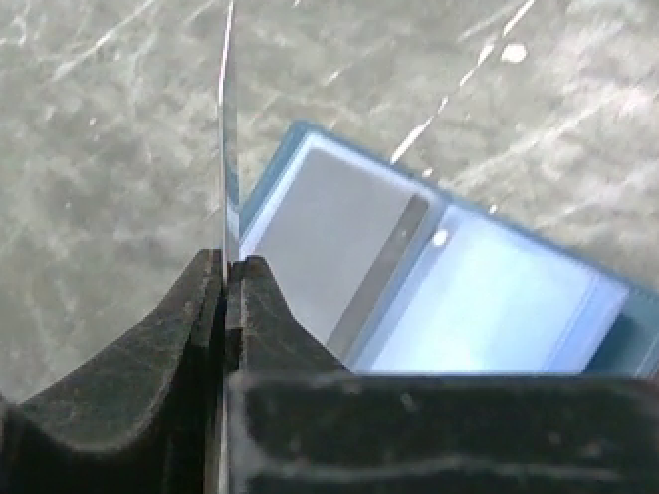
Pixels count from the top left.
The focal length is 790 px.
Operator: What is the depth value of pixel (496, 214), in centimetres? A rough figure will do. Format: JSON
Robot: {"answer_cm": 27}
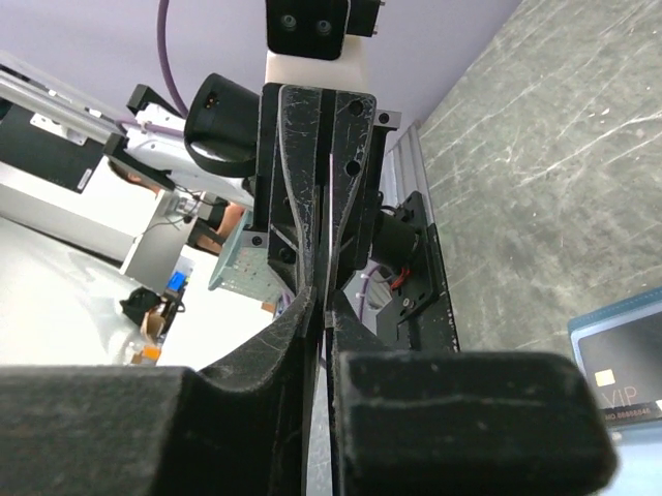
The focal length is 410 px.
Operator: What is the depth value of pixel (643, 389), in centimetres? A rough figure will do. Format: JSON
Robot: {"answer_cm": 22}
